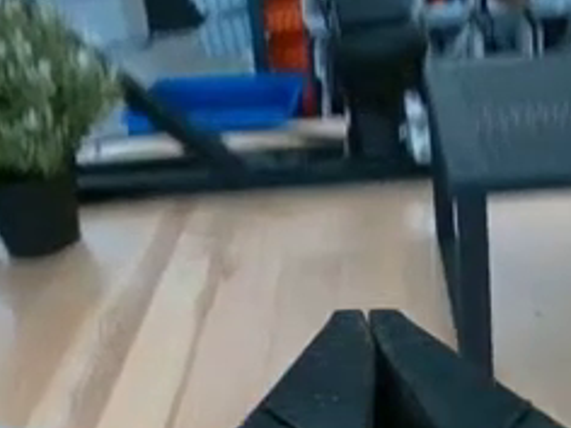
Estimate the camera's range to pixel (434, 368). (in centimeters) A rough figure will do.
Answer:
~8 centimeters.
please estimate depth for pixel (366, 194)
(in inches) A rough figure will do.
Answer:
~28 inches.
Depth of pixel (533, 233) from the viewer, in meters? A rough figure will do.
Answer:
~0.61 meters.
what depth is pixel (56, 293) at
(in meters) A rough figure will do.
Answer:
~0.61 meters.
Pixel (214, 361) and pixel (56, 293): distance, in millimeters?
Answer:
~172 millimeters.
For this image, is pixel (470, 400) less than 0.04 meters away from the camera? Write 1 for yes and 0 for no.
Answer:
0
